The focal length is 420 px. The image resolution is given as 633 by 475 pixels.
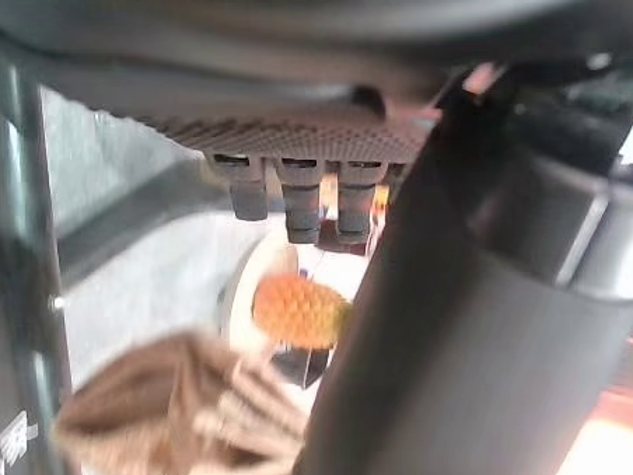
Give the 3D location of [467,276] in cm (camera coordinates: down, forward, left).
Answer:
(0.6, 6.1, -2.2)

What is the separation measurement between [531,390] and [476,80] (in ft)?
0.145

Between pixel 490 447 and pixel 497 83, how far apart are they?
0.054m

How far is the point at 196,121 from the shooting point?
7.5 cm

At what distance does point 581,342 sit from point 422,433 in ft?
0.091

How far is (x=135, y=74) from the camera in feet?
0.200

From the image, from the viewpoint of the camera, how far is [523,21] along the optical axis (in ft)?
0.165

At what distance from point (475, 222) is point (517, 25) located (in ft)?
0.079

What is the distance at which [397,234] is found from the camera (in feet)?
0.230

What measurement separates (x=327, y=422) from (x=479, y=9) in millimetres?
71

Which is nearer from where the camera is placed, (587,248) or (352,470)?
(587,248)

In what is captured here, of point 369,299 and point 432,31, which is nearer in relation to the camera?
point 432,31

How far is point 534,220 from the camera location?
0.055 meters

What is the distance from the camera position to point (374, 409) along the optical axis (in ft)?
0.235

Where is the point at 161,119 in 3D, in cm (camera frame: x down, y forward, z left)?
(-1.9, 7.3, 2.6)

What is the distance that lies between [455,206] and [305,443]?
5.9cm

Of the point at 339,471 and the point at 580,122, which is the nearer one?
the point at 580,122

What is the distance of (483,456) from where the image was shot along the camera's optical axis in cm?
6.4

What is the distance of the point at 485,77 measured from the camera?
0.193 ft

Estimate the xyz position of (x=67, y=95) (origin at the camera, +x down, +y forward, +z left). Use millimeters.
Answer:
(-21, 67, 38)

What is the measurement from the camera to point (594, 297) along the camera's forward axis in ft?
0.179
